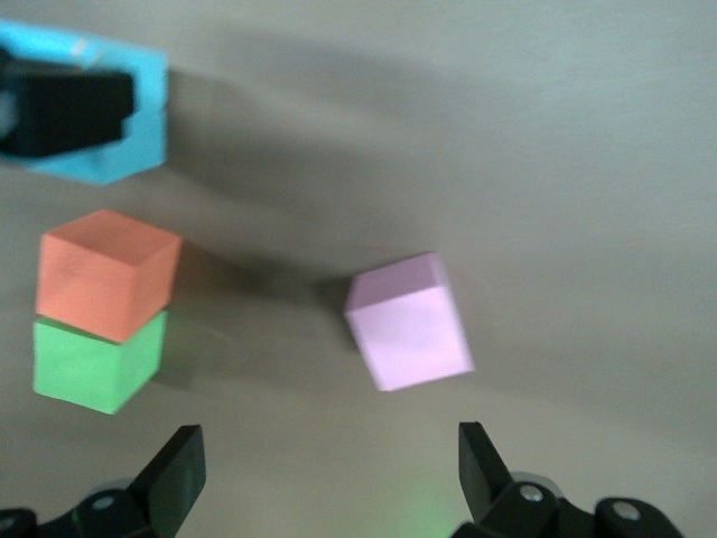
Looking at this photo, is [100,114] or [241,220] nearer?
[100,114]

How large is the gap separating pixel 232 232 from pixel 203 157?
5.5 centimetres

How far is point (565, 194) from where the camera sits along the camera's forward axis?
11.08 inches

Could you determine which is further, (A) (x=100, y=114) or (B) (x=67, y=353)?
(B) (x=67, y=353)

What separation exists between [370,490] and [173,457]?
310 mm

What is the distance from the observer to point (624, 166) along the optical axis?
0.272 metres

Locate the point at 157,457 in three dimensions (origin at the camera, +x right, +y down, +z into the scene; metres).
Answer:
(-0.059, 0.054, 0.124)

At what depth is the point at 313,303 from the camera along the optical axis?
327 millimetres

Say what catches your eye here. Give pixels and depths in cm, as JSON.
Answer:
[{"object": "pink block", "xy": [410, 321], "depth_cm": 25.9}, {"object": "orange block", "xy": [108, 274], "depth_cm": 26.0}, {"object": "light blue block", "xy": [148, 123], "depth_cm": 26.5}]

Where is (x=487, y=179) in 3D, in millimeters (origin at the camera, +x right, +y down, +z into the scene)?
(83, -59, 283)

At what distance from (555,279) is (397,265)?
0.111m

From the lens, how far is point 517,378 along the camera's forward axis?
1.098ft

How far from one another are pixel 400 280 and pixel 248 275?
0.119 metres

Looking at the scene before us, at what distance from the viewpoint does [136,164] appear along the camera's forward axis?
0.263 meters

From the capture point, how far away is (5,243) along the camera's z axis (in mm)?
332

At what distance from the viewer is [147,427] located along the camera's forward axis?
1.277ft

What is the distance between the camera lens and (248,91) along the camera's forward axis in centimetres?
27.6
